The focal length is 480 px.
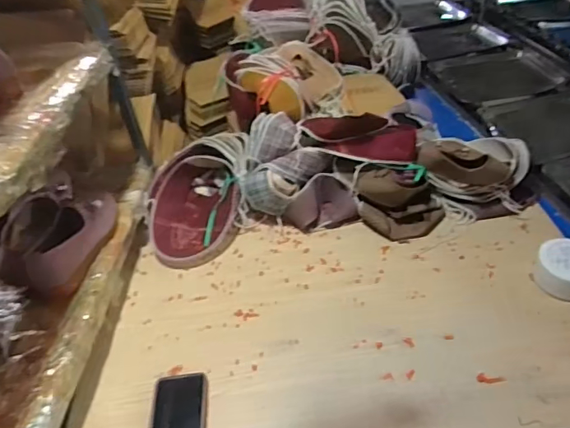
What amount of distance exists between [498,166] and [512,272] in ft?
0.661

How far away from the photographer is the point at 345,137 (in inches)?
38.30

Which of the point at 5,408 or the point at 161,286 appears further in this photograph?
the point at 161,286

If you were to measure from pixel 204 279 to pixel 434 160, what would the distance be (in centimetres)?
52.5

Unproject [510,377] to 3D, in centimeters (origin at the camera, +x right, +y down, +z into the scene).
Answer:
(34.3, 24.9, 71.3)

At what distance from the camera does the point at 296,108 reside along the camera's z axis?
3.723 feet

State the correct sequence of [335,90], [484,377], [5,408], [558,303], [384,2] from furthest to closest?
[384,2], [335,90], [558,303], [484,377], [5,408]

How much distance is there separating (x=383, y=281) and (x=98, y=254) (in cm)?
50.7

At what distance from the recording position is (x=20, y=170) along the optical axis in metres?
0.611

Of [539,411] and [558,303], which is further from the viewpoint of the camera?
[558,303]

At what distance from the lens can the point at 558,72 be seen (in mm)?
1508

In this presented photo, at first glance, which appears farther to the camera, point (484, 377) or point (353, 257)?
point (353, 257)

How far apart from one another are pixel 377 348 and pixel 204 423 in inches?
11.43

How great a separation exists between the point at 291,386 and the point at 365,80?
0.952 metres

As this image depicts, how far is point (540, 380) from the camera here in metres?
0.709

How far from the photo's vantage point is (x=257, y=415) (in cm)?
70.6

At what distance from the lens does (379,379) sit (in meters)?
0.749

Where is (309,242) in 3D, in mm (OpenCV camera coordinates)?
(50, 57, 972)

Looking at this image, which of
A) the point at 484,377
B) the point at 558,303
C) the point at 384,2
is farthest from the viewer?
the point at 384,2

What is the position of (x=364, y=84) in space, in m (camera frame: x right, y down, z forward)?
(0.228, -0.370, 1.364)

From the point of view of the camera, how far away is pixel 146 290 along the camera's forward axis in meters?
0.921

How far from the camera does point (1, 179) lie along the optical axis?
572 mm

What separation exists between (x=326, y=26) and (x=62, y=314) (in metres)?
1.048
